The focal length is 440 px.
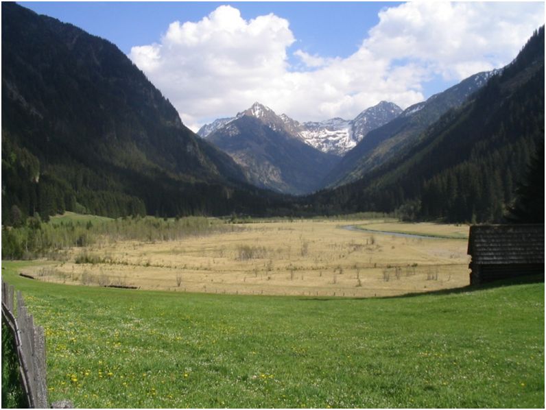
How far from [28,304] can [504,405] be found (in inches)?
896

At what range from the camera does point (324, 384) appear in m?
12.0

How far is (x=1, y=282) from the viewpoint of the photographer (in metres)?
11.7

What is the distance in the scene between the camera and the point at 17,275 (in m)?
63.7

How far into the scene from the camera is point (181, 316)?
919 inches

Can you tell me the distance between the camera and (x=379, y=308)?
30.2 meters

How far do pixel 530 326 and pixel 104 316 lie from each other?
20.1 meters

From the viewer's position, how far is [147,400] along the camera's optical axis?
9773mm

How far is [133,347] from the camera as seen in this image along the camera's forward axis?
1491 centimetres

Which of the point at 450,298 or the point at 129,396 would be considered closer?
the point at 129,396

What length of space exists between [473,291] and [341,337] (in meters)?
20.9

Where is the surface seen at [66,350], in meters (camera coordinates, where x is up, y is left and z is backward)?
(-4.31, 6.13, -13.21)

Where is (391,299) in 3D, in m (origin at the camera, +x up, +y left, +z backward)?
(-7.95, -9.98, -37.47)

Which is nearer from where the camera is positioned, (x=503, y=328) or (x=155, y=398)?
(x=155, y=398)

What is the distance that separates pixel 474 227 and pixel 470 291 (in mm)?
7528

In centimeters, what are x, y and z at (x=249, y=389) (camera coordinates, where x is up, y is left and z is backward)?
(-465, 60, -1122)

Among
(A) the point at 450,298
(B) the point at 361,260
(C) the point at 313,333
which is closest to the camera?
(C) the point at 313,333

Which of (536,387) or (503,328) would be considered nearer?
(536,387)

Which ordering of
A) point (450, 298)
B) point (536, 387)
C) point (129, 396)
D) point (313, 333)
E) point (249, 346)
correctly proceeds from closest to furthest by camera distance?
point (129, 396)
point (536, 387)
point (249, 346)
point (313, 333)
point (450, 298)

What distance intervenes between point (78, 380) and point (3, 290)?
6.82m

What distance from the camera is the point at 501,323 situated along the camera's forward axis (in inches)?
862

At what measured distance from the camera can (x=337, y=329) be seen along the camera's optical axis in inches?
848

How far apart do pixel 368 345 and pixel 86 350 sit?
399 inches
